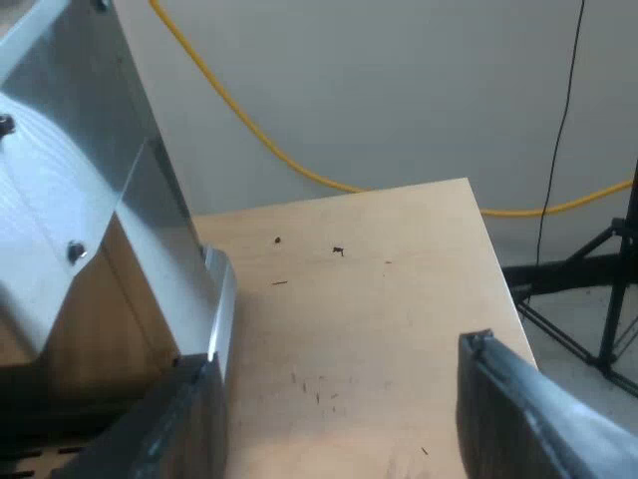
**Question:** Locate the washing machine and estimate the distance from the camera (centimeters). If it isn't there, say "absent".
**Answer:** absent

**Question:** Find the table and give the pixel. If it isn't there, say "absent".
**Answer:** column 379, row 289

**Question:** Which of the spot at column 138, row 27 and the spot at column 78, row 218 is at the front, depth-wise?
**Answer:** The spot at column 78, row 218 is nearer.

**Question:** Find the distance between the spot at column 386, row 327 and the camera. (Unit: centimeters)
**Answer:** Close to 56.0 centimetres.

